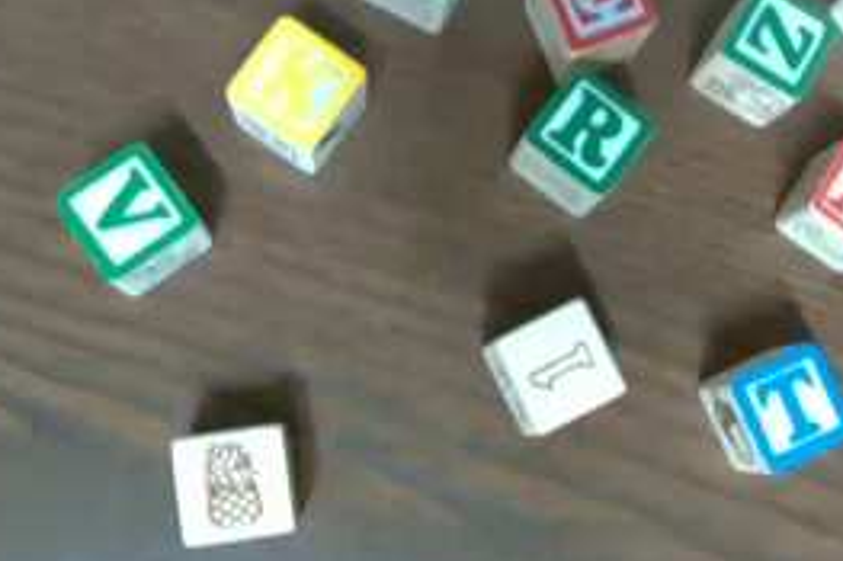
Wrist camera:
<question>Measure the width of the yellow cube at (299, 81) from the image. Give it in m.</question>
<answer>Approx. 0.034 m</answer>
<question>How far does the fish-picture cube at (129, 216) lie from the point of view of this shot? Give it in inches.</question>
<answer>Approx. 11.4 in</answer>
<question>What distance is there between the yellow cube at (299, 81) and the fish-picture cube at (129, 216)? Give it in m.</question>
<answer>Approx. 0.061 m</answer>
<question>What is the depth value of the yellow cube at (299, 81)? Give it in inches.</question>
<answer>Approx. 11.8 in</answer>
